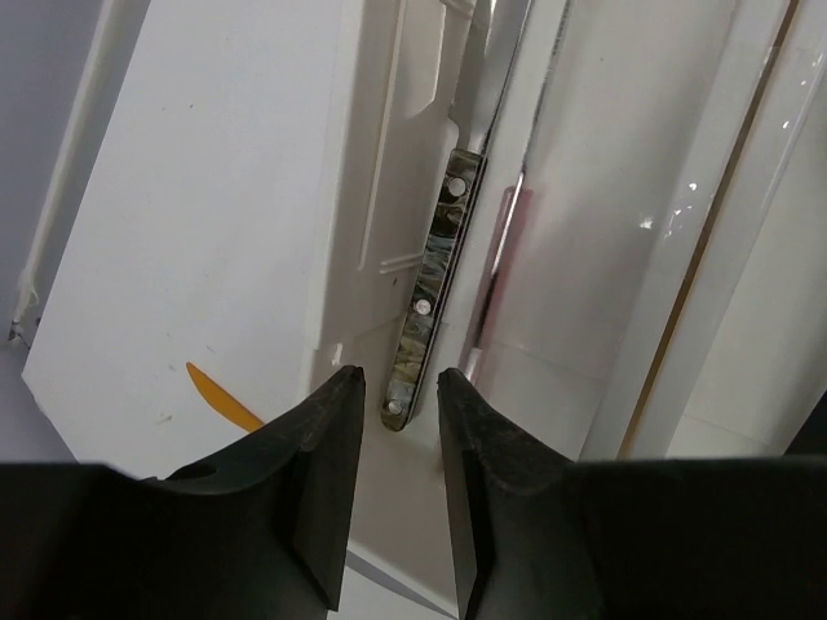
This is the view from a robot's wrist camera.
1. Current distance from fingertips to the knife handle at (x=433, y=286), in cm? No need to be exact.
5
